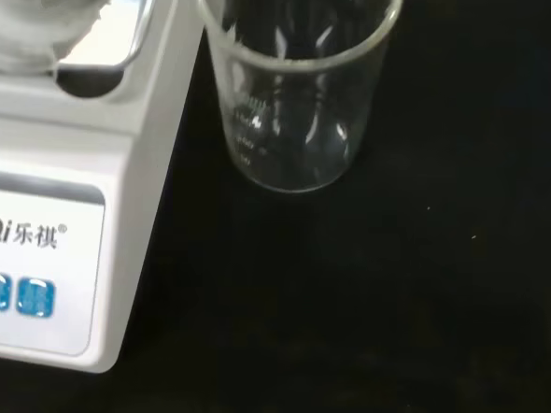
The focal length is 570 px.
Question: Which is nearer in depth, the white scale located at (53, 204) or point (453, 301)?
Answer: Closer: the white scale located at (53, 204)

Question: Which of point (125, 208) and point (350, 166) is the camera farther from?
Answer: Point (350, 166) is the more distant one.

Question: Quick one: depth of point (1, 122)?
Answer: Looks like 8.3 inches.

